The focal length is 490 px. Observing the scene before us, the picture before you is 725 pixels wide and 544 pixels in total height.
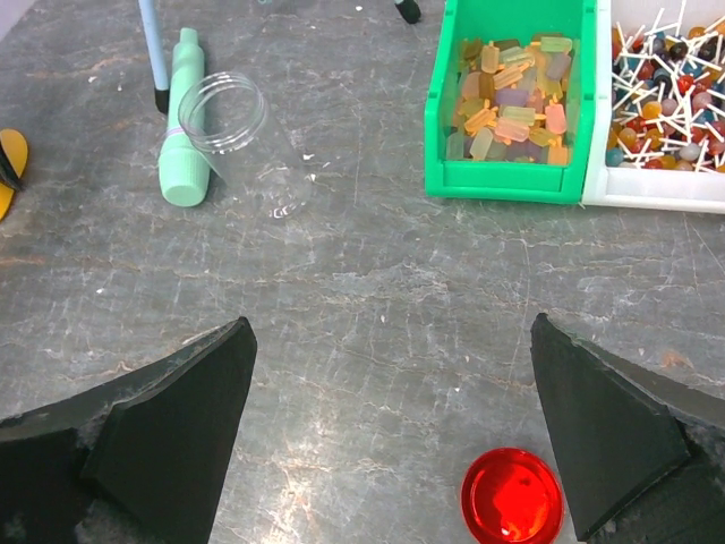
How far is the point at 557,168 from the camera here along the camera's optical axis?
0.357 meters

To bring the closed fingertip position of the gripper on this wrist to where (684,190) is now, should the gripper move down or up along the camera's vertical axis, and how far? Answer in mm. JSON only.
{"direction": "up", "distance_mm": 76}

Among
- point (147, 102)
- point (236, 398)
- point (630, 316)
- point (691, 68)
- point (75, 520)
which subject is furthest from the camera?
point (147, 102)

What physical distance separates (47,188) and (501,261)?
1.553 feet

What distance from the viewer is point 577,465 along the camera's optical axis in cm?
10.8

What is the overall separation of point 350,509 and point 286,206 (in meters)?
0.259

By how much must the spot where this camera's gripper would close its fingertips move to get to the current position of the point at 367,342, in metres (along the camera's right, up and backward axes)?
(-0.004, -0.038, -0.234)

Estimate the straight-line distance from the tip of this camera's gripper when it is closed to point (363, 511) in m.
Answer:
0.237

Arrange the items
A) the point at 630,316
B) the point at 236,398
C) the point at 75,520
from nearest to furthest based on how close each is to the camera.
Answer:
the point at 75,520 → the point at 236,398 → the point at 630,316

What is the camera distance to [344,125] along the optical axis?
18.88 inches

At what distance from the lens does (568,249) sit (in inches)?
14.79

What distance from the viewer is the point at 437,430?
1.130 feet

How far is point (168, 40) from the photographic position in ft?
1.954

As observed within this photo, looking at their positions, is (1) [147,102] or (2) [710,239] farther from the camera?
(1) [147,102]

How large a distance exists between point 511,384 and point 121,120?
19.35 inches

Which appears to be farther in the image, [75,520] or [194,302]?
[194,302]

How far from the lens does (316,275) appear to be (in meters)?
0.418

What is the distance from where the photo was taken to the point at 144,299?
448 mm

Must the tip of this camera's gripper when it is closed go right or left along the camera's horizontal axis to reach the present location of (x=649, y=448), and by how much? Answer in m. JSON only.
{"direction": "right", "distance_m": 0.038}

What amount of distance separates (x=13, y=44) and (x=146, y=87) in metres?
0.243

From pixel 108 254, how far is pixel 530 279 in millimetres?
387

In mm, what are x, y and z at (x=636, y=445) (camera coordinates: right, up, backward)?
(47, -30, -81)

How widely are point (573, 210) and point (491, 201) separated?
0.221 feet

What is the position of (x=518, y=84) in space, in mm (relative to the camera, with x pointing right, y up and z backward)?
(138, 165, -422)

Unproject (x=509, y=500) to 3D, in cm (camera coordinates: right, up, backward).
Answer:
(9.6, -14.8, -31.0)

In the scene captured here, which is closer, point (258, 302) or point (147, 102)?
point (258, 302)

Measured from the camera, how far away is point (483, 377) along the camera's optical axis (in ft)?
1.153
